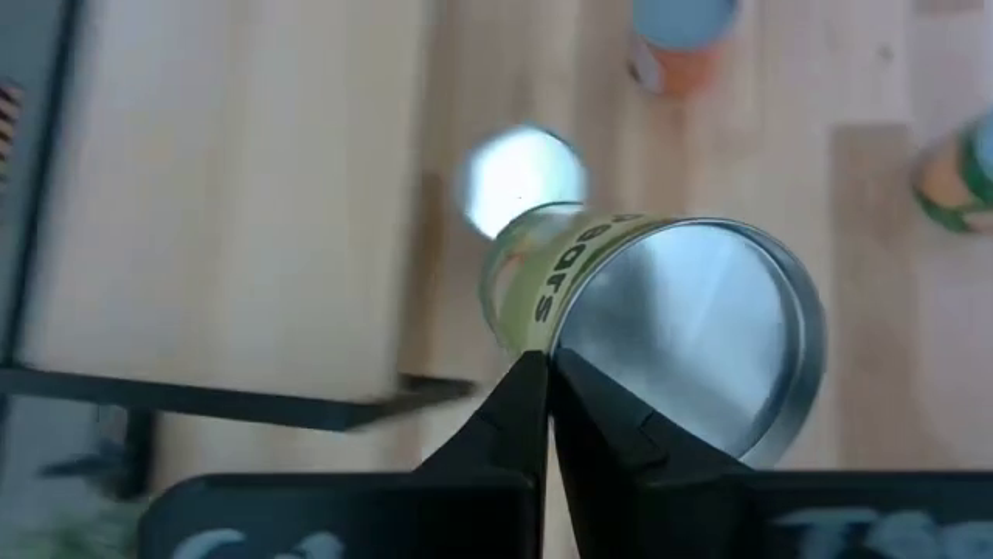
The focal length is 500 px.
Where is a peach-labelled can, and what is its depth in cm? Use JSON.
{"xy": [680, 28], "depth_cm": 30.9}
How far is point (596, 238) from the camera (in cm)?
12.1
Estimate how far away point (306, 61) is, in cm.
24.6
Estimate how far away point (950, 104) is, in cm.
32.1
